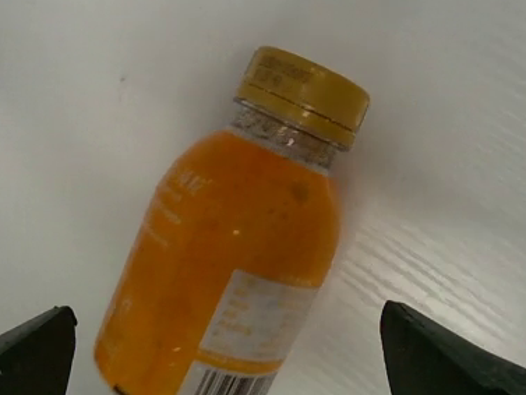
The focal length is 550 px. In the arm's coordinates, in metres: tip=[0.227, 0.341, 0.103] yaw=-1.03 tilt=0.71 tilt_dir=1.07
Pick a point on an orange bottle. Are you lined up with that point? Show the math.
Orange bottle: at (230, 258)
Where the gripper would land if it went straight down: (241, 305)
Gap right in the image ≈ -0.003 m
Gap up in the image ≈ 0.014 m
Image right, in the arm's axes = (cos(yaw), sin(yaw)) = (cos(-1.03), sin(-1.03)) = (0.515, -0.857)
Image up, in the arm's axes = (-sin(yaw), cos(yaw)) = (0.857, 0.515)
Move = gap right · image right + gap up · image up = -0.003 · (0.515, -0.857) + 0.014 · (0.857, 0.515) = (0.010, 0.010) m
Target = tip + move = (0.227, 0.341) + (0.010, 0.010) = (0.237, 0.351) m
Length of the move = √(0.010² + 0.010²) = 0.014 m
Lined up (within 0.02 m)? 0.014 < 0.02, so yes
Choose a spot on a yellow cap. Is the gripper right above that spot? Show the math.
Yellow cap: at (289, 87)
Where the gripper would land if it went straight down: (241, 305)
Gap right in the image ≈ 0.006 m
Gap up in the image ≈ 0.060 m
Image right, in the arm's axes = (cos(yaw), sin(yaw)) = (cos(-1.03), sin(-1.03)) = (0.515, -0.857)
Image up, in the arm's axes = (-sin(yaw), cos(yaw)) = (0.857, 0.515)
Move = gap right · image right + gap up · image up = 0.006 · (0.515, -0.857) + 0.060 · (0.857, 0.515) = (0.055, 0.026) m
Target = tip + move = (0.227, 0.341) + (0.055, 0.026) = (0.282, 0.367) m
Length of the move = √(0.055² + 0.026²) = 0.061 m
Lined up (within 0.02 m)? 0.061 ≥ 0.02, so no
